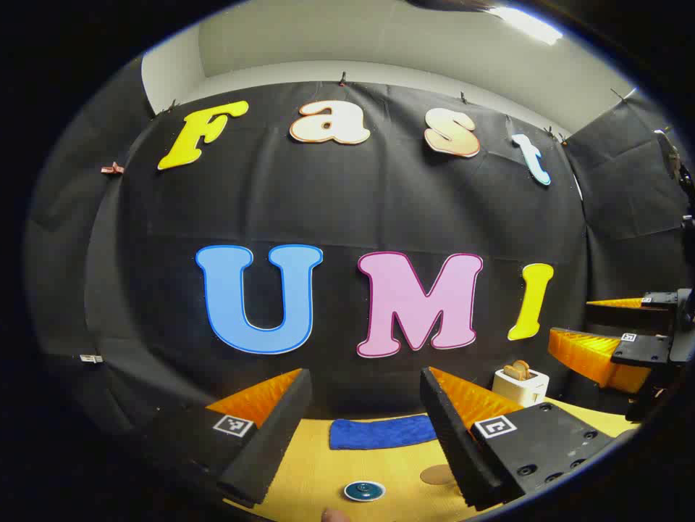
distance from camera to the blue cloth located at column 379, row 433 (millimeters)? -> approx. 535 mm
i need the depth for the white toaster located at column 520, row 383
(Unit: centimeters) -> approx. 47.3 cm
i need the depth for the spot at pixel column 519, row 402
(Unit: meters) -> approx. 0.436 m
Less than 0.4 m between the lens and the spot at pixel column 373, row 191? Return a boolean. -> false
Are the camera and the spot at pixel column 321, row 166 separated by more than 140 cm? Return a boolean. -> false
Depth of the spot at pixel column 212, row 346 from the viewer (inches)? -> approx. 20.8 in
